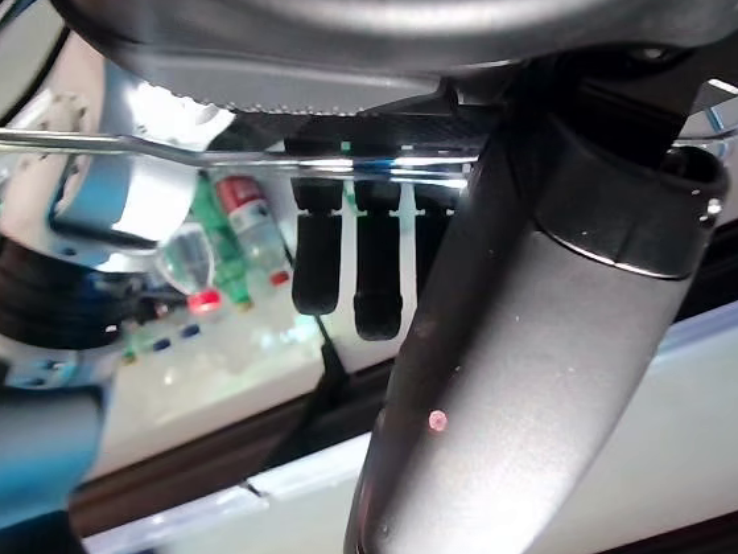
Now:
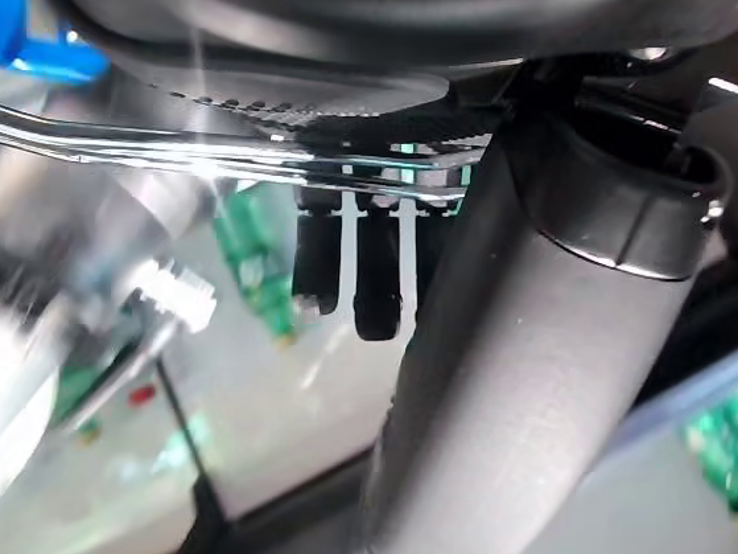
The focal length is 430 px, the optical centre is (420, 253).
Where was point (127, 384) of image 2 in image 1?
[268, 268]
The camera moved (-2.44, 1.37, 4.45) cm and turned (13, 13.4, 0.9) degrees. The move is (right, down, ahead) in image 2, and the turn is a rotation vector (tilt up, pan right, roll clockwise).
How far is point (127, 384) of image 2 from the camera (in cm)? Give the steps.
Same point in image 1: (268, 268)
Lens distortion: small
With the camera's turn undone = (268, 268) rotated by (-13, -13.4, -0.9) degrees = (134, 381)
Parallax in x = 134 - 127 = 7 px, too small to triangulate
Depth: about 55.6 cm
